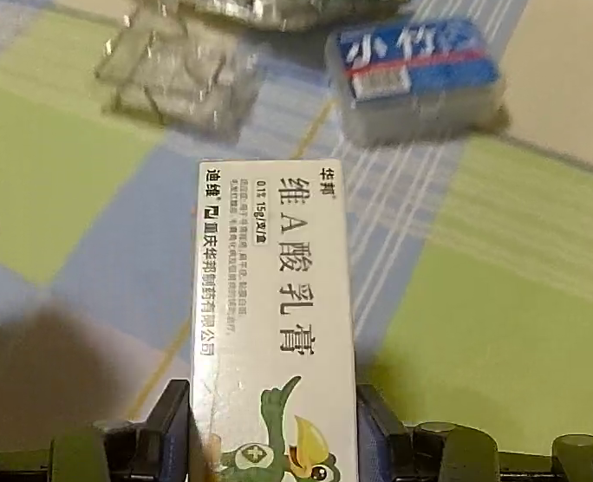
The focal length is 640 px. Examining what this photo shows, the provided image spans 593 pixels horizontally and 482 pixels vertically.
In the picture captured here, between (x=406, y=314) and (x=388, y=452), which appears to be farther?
(x=406, y=314)

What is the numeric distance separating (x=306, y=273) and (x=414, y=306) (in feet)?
0.45

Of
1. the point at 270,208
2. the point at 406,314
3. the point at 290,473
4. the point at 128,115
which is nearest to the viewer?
the point at 290,473

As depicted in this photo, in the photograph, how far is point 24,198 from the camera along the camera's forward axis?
0.31 m

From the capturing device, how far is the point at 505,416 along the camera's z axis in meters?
0.24

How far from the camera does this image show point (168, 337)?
0.869ft

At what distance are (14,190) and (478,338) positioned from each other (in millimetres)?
237

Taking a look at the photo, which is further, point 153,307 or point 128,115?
point 128,115

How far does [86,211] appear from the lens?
0.30m

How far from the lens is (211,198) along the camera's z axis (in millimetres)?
152

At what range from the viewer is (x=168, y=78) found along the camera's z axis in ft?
1.16

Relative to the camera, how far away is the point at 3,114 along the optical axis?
1.134ft

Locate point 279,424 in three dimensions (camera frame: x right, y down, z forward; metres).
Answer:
(-0.003, 0.037, 0.129)

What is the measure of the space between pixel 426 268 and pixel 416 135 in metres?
0.08

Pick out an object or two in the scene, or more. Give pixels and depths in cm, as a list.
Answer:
- long white ointment carton (274, 338): 13.7 cm

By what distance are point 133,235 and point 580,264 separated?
0.21m

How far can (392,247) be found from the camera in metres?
0.29

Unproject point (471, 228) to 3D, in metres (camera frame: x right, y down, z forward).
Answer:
(0.080, -0.006, 0.291)
